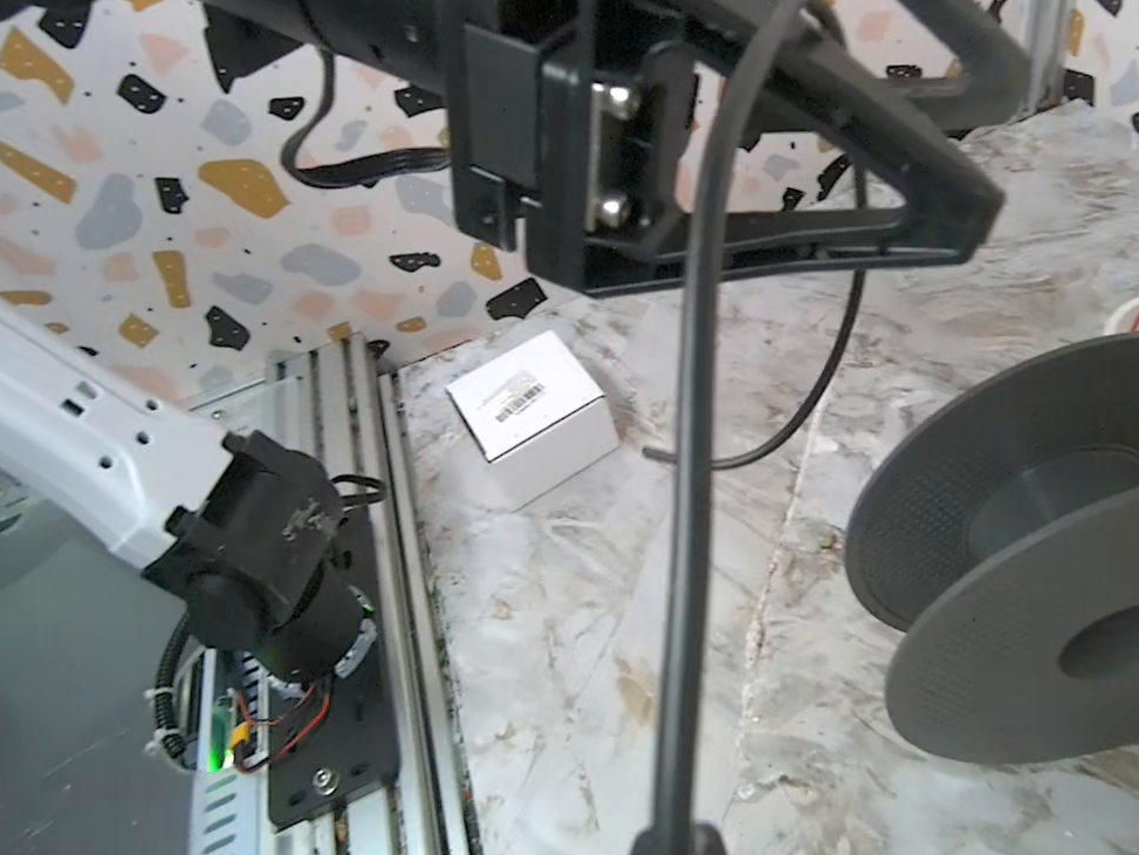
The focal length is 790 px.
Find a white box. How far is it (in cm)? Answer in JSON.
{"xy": [534, 408], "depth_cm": 54.7}
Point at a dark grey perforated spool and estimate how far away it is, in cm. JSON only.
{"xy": [1119, 412], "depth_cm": 31.6}
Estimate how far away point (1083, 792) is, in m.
0.378
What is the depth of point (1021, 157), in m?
0.735
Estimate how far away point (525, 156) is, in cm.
15.2
